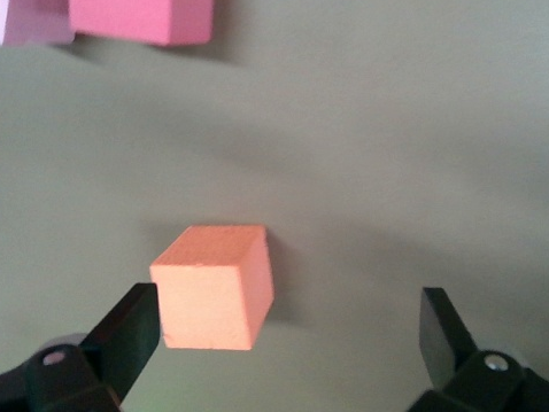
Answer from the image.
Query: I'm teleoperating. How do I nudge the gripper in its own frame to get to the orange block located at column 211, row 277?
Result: 2.2 in to the left, 1.2 in down and 4.3 in forward.
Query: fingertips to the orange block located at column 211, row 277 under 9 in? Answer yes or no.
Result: Yes.
